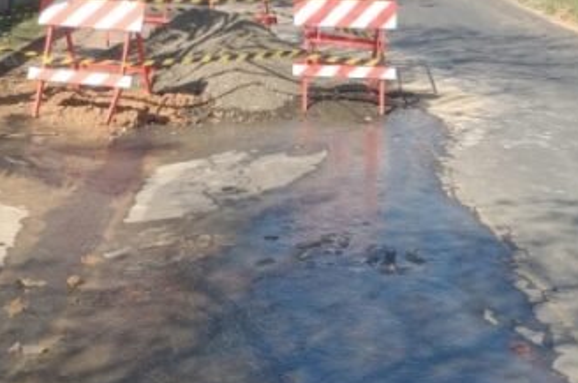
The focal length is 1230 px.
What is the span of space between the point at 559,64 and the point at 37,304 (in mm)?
10754

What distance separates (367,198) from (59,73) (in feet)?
13.2

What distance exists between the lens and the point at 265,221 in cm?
785

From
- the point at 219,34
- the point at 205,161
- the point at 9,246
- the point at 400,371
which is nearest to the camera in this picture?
the point at 400,371

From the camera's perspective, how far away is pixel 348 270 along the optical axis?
22.3 ft

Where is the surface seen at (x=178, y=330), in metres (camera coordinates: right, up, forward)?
(-0.52, -0.66, 5.86)

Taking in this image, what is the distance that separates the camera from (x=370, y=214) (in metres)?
8.05

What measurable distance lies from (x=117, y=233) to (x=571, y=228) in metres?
2.86

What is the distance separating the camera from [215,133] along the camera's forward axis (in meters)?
10.8

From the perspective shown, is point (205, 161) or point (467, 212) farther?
point (205, 161)

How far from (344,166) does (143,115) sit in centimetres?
253

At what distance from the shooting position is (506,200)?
27.7 ft

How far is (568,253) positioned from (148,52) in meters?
7.16

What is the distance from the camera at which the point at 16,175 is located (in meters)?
9.05

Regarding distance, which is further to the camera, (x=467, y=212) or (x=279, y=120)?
(x=279, y=120)

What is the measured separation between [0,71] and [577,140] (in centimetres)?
635

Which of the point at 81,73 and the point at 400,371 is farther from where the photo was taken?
the point at 81,73

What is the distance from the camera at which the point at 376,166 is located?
31.1ft

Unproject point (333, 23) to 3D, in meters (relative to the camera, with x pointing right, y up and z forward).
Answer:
(0.43, 1.62, 11.83)

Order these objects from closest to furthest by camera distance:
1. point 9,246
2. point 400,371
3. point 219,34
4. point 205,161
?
1. point 400,371
2. point 9,246
3. point 205,161
4. point 219,34

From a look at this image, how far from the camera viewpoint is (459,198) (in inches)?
335

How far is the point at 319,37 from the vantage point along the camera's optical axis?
13.0 m

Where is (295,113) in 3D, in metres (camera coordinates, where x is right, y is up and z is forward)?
(0.06, 0.73, 11.56)
